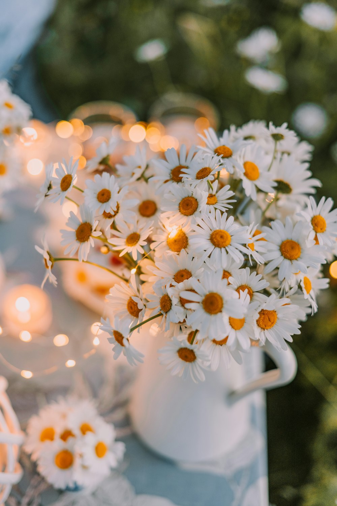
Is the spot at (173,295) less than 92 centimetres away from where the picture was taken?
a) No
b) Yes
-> b)
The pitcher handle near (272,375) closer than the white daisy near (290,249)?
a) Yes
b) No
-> b)
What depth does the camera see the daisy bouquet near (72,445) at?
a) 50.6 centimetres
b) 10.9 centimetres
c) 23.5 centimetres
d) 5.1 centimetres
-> a)
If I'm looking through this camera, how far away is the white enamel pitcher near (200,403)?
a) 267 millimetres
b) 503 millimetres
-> b)
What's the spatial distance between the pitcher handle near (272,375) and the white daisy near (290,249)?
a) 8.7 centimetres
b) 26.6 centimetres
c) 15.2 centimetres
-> c)
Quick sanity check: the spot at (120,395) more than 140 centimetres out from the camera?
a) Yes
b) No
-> b)
